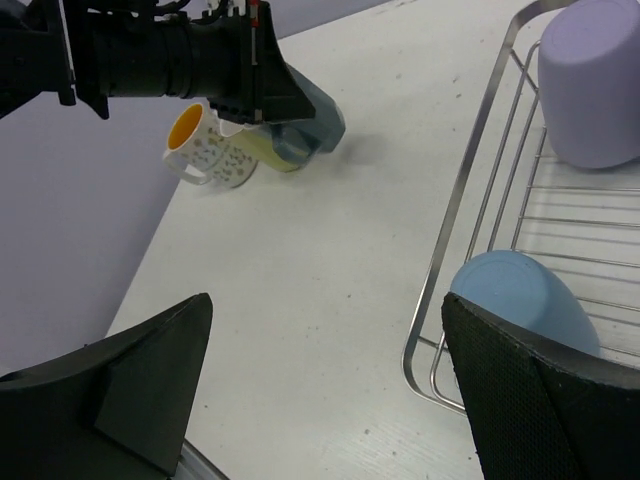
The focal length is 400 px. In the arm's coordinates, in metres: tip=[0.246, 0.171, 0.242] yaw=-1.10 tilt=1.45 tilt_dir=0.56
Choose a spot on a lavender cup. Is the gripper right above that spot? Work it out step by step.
Lavender cup: pixel (590, 81)
Going straight down, the gripper lands at: (501, 389)
Gap right in the image ≈ 0.121 m
Gap up in the image ≈ 0.147 m
Image right, in the arm's axes = (cos(yaw), sin(yaw)) = (cos(-1.10), sin(-1.10)) = (0.454, -0.891)
Image up, in the arm's axes = (-sin(yaw), cos(yaw)) = (0.891, 0.454)
Move = gap right × image right + gap up × image up = 0.121 × (0.454, -0.891) + 0.147 × (0.891, 0.454) = (0.186, -0.041) m
Target = tip + move = (0.246, 0.171) + (0.186, -0.041) = (0.432, 0.130) m
Distance to move = √(0.186² + (-0.041)²) = 0.190 m
Lined up (within 0.02 m)? 0.190 ≥ 0.02, so no
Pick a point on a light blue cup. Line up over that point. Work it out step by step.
Light blue cup: pixel (525, 300)
Going straight down, the gripper lands at: (501, 389)
Gap right in the image ≈ 0.053 m
Gap up in the image ≈ 0.017 m
Image right, in the arm's axes = (cos(yaw), sin(yaw)) = (cos(-1.10), sin(-1.10)) = (0.454, -0.891)
Image up, in the arm's axes = (-sin(yaw), cos(yaw)) = (0.891, 0.454)
Move = gap right × image right + gap up × image up = 0.053 × (0.454, -0.891) + 0.017 × (0.891, 0.454) = (0.039, -0.040) m
Target = tip + move = (0.246, 0.171) + (0.039, -0.040) = (0.285, 0.131) m
Distance to move = √(0.039² + (-0.040)²) = 0.056 m
Lined up before the move (within 0.02 m)? 0.056 ≥ 0.02, so no
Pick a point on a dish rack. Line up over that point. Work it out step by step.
Dish rack: pixel (470, 230)
Going straight down, the gripper lands at: (501, 389)
Gap right in the image ≈ 0.004 m
Gap up in the image ≈ 0.146 m
Image right, in the arm's axes = (cos(yaw), sin(yaw)) = (cos(-1.10), sin(-1.10)) = (0.454, -0.891)
Image up, in the arm's axes = (-sin(yaw), cos(yaw)) = (0.891, 0.454)
Move = gap right × image right + gap up × image up = 0.004 × (0.454, -0.891) + 0.146 × (0.891, 0.454) = (0.132, 0.063) m
Target = tip + move = (0.246, 0.171) + (0.132, 0.063) = (0.378, 0.234) m
Distance to move = √(0.132² + 0.063²) = 0.146 m
Lined up before the move (within 0.02 m)? 0.146 ≥ 0.02, so no
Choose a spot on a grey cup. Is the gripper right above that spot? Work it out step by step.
Grey cup: pixel (316, 120)
Going straight down, the gripper lands at: (501, 389)
Gap right in the image ≈ -0.106 m
Gap up in the image ≈ 0.277 m
Image right, in the arm's axes = (cos(yaw), sin(yaw)) = (cos(-1.10), sin(-1.10)) = (0.454, -0.891)
Image up, in the arm's axes = (-sin(yaw), cos(yaw)) = (0.891, 0.454)
Move = gap right × image right + gap up × image up = -0.106 × (0.454, -0.891) + 0.277 × (0.891, 0.454) = (0.199, 0.220) m
Target = tip + move = (0.246, 0.171) + (0.199, 0.220) = (0.445, 0.391) m
Distance to move = √(0.199² + 0.220²) = 0.297 m
Lined up (within 0.02 m)? 0.297 ≥ 0.02, so no
